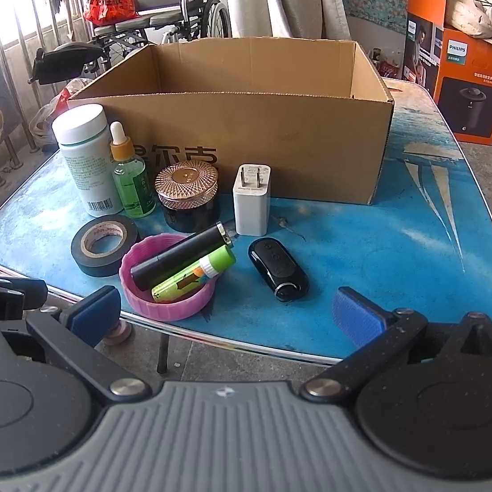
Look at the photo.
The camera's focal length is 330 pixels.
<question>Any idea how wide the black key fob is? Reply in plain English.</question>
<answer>2.8 cm, roughly.</answer>
